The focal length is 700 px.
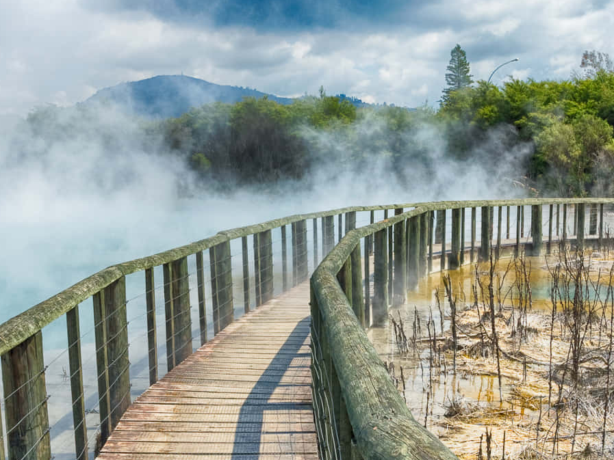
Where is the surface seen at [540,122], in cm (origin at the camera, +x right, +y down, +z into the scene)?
(995, -459, 2984)

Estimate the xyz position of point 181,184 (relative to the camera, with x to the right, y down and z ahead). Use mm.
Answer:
(-7798, -2820, 43866)

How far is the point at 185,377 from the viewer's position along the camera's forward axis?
14.4 feet

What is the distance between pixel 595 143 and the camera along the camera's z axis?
25.0 m

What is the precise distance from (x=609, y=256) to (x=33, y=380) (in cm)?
1163

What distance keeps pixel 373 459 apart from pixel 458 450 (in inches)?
130

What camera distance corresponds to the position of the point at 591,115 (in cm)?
2774

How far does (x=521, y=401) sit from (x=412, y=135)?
33729 mm

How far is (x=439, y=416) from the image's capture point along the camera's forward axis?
475cm

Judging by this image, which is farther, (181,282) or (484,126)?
(484,126)

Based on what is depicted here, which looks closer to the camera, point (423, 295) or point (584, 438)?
point (584, 438)

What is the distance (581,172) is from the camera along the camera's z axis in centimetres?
2510

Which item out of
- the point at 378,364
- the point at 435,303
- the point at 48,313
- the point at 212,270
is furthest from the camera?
the point at 435,303

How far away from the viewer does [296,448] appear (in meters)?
3.26

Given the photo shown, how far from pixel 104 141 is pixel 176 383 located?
144ft

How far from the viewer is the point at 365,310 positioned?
649 centimetres

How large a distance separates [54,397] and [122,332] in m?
5.21

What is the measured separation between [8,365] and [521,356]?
181 inches

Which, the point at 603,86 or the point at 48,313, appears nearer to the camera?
the point at 48,313

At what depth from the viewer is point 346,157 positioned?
3983 cm

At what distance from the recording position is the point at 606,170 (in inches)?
905

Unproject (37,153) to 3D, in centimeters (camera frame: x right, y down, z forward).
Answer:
(-1706, -482, 4505)

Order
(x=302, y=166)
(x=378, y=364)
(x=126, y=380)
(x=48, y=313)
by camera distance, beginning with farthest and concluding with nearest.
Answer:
(x=302, y=166) → (x=126, y=380) → (x=48, y=313) → (x=378, y=364)
